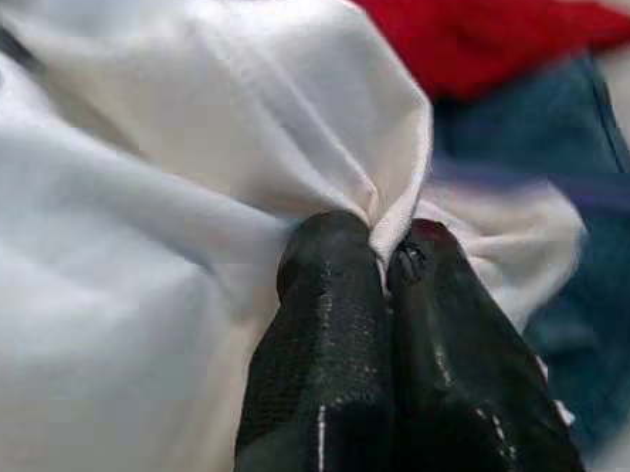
> I need to know which of the spot at (x=449, y=67) and the spot at (x=379, y=207) is farther from the camera.
spot at (x=449, y=67)
> Find which of the spot at (x=348, y=99) and the spot at (x=341, y=279) lies farther from the camera.
spot at (x=348, y=99)
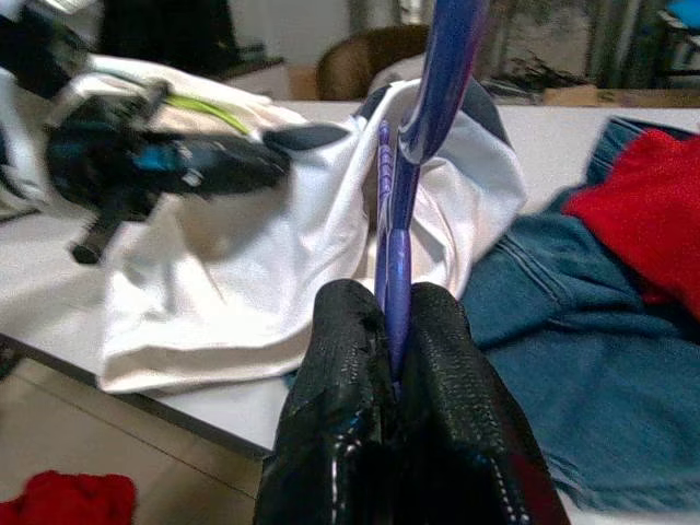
> I need to know which of the spot at (x=392, y=302) and the spot at (x=298, y=216) is farther from the camera.
spot at (x=298, y=216)
> Find which of the spot at (x=400, y=93) and the spot at (x=490, y=178) lies farther from the camera.
spot at (x=490, y=178)
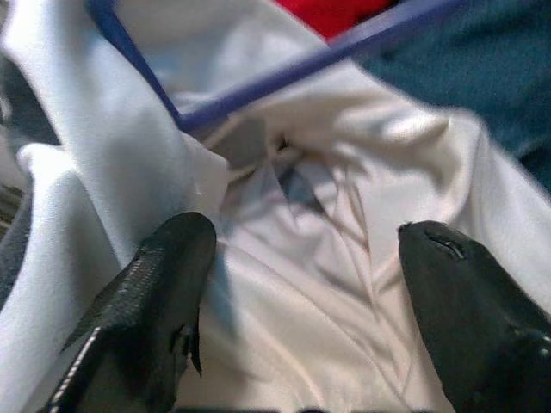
> I need to know which of the spot at (x=420, y=351) and the spot at (x=500, y=385) is farther from the camera.
spot at (x=420, y=351)
> Find which of the spot at (x=188, y=31) and the spot at (x=76, y=130) lies farther from the camera.
spot at (x=188, y=31)
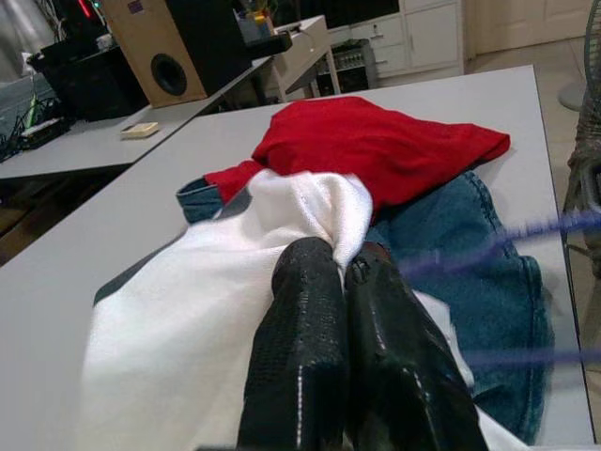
> I need to know which of the spot at (x=197, y=246) and the spot at (x=360, y=241) is farther from the camera.
spot at (x=197, y=246)
> Find which of the spot at (x=191, y=388) and the spot at (x=439, y=143) lies farther from the camera.
spot at (x=439, y=143)
